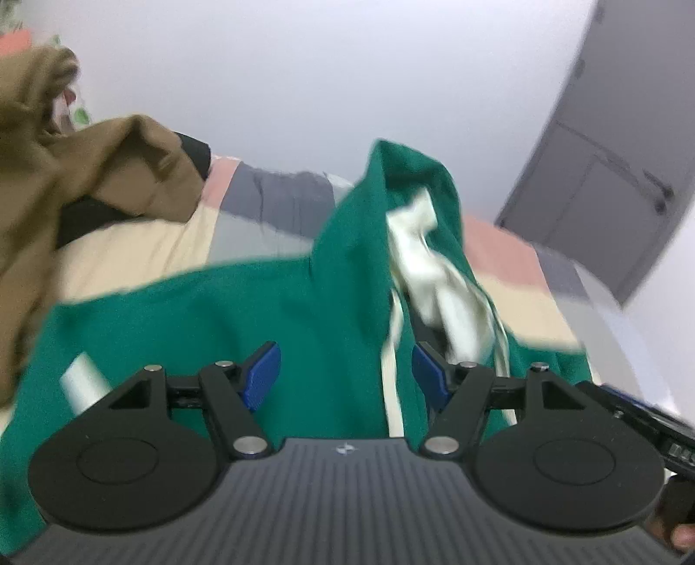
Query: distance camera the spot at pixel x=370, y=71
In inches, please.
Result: 47.1
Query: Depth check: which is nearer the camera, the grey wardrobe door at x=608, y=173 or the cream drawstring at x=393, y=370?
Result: cream drawstring
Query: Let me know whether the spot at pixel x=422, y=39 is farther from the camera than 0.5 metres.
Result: yes
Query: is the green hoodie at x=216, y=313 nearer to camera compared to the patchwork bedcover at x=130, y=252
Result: yes
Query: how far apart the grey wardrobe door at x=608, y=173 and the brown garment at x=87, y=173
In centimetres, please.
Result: 168.9
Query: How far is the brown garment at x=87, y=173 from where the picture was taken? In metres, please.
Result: 0.263
